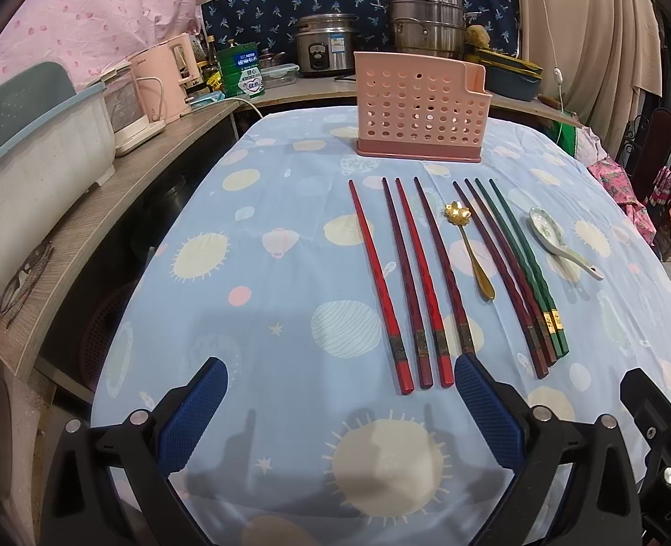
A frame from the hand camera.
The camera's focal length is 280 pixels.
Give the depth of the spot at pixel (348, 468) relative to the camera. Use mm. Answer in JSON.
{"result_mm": 126}
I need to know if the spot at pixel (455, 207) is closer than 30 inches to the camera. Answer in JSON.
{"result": true}
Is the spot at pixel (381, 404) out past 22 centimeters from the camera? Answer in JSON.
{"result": false}
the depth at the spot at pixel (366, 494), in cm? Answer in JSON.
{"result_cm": 11.4}
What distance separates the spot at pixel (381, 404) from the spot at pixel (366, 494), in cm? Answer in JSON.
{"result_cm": 5.6}
